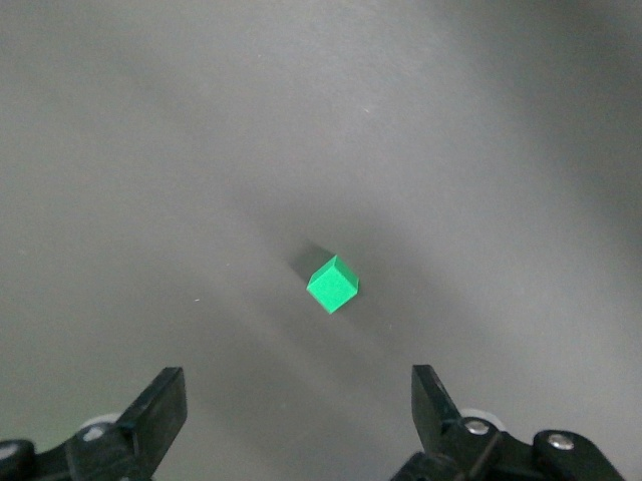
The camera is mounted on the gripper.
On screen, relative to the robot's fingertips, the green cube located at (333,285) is higher.
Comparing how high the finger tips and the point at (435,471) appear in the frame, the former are higher.
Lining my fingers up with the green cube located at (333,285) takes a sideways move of 1.9 cm to the right.
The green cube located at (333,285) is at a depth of 36.8 cm.
